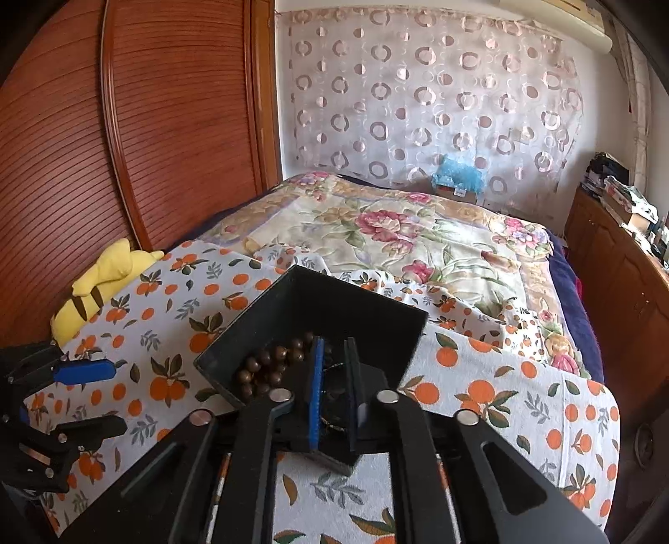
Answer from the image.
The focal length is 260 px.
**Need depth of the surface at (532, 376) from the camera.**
0.185 m

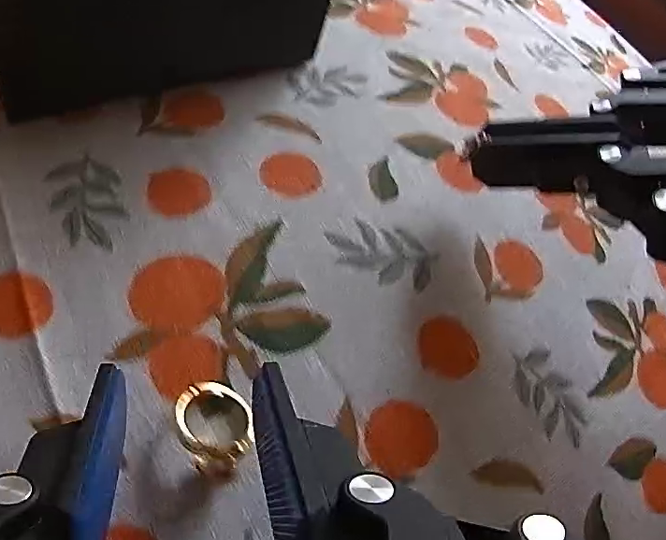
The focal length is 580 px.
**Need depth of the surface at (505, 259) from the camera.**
0.201 m

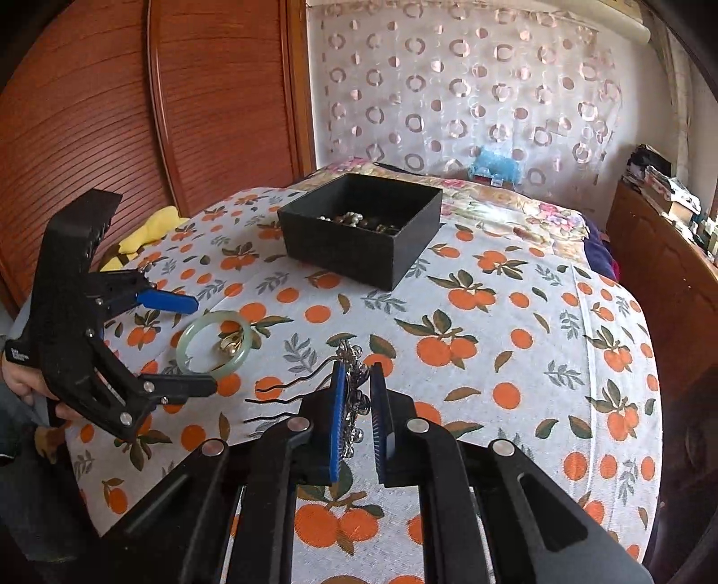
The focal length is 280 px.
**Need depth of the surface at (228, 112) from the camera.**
0.818 m

